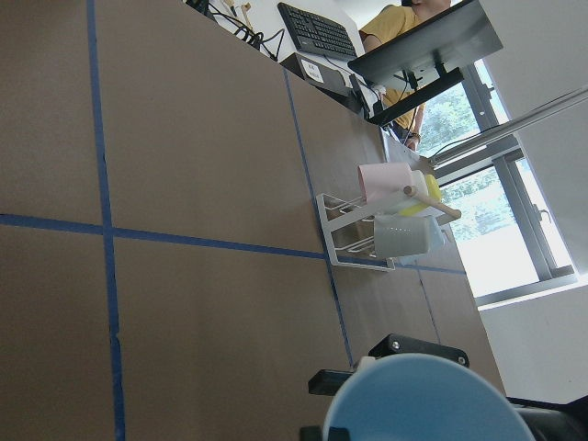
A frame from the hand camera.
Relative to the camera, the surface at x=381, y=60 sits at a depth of 107.7 cm.
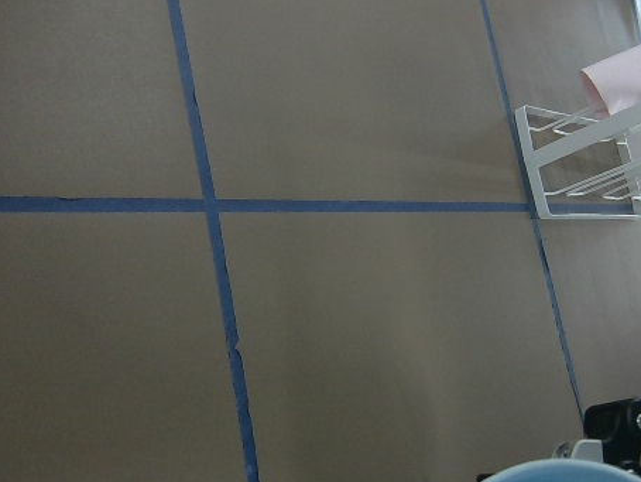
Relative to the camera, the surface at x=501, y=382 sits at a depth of 61.6 cm.
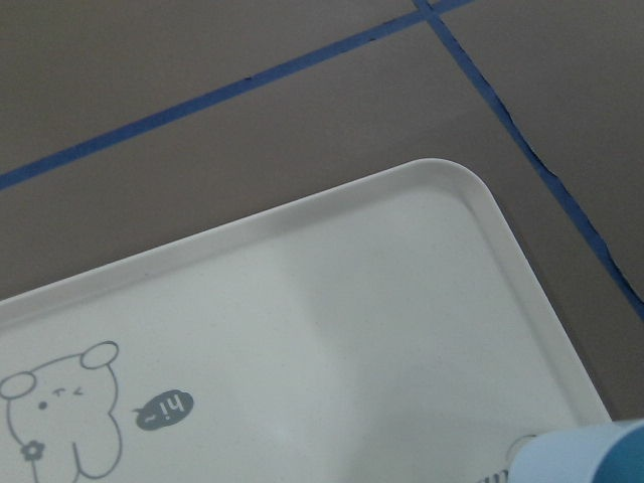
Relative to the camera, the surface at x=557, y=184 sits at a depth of 28.6 cm.
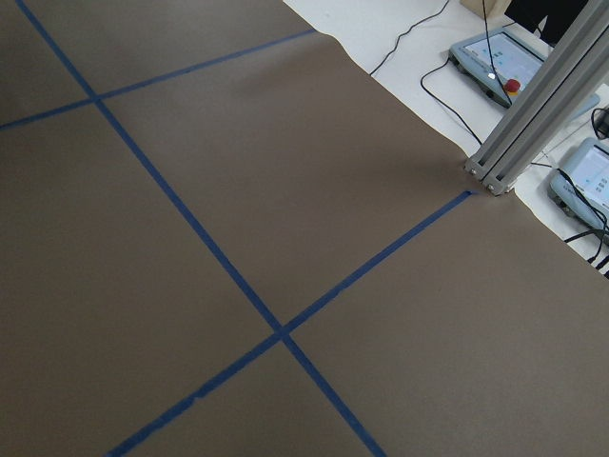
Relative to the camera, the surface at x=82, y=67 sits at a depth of 61.6 cm.
